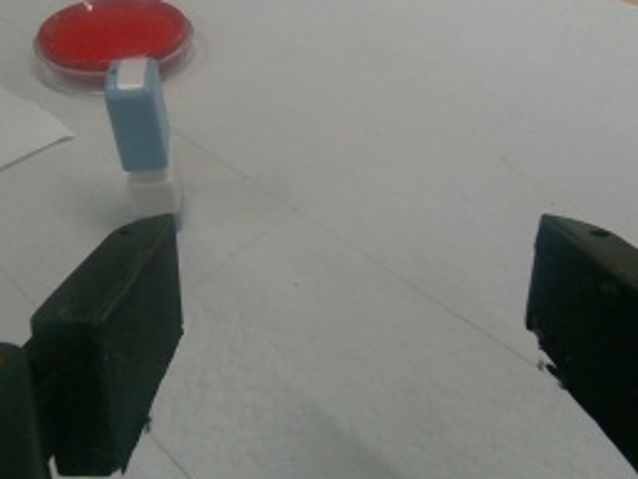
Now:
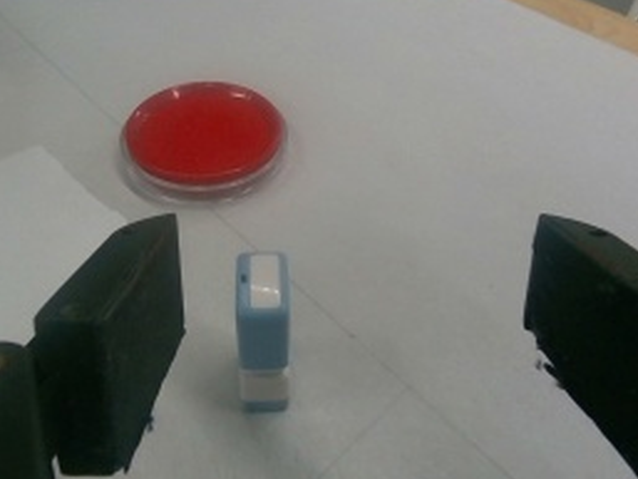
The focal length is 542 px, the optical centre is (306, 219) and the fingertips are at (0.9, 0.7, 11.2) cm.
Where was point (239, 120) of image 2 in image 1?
[148, 23]
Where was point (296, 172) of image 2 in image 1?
[205, 65]
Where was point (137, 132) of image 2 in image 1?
[50, 37]
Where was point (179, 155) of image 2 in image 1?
[90, 50]
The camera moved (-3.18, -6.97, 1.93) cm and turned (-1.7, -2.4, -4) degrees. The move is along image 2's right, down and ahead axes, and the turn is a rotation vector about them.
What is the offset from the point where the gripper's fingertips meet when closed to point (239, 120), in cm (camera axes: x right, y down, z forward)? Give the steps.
In image 1: (148, 23)
Lens distortion: small
Corrected for the turn = (148, 23) rotated by (1.7, 2.4, 4) degrees = (185, -3)
Parallax in y = -3 - 120 = -123 px
Pixels from centre = -3 - 219 = -222 px
Depth = (focal length · move down - pixels from centre · move ahead) / parallax = (542 · (-6.97) - (-222) · 1.93) / (-123) = (-3777.74 - (-428.46)) / (-123) = -3349.28 / (-123) = 27.2 cm
Right of the camera = (x - centre x) · depth / focal length = (239 - 306) · 27.2 / 542 = -3.4 cm
Down from the camera = (y - centre y) · depth / focal length = (120 - 219) · 27.2 / 542 = -5.0 cm
Offset = (right, down, depth) - fingertips = (-3.4, -5.0, 27.2) - (0.9, 0.7, 11.2) = (-4.3, -5.7, 16.0) cm
Between the fingers? no
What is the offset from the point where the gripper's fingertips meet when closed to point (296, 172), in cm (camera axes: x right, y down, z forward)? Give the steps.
In image 1: (205, 65)
Lens distortion: small
Corrected for the turn = (205, 65) rotated by (1.7, 2.4, 4) degrees = (239, 43)
Parallax in y = 43 - 172 = -129 px
Pixels from centre = 43 - 219 = -176 px
Depth = (focal length · move down - pixels from centre · move ahead) / parallax = (542 · (-6.97) - (-176) · 1.93) / (-129) = (-3777.74 - (-339.68)) / (-129) = -3438.06 / (-129) = 26.7 cm
Right of the camera = (x - centre x) · depth / focal length = (296 - 306) · 26.7 / 542 = -0.5 cm
Down from the camera = (y - centre y) · depth / focal length = (172 - 219) · 26.7 / 542 = -2.3 cm
Offset = (right, down, depth) - fingertips = (-0.5, -2.3, 26.7) - (0.9, 0.7, 11.2) = (-1.4, -3.0, 15.5) cm
Between the fingers? no
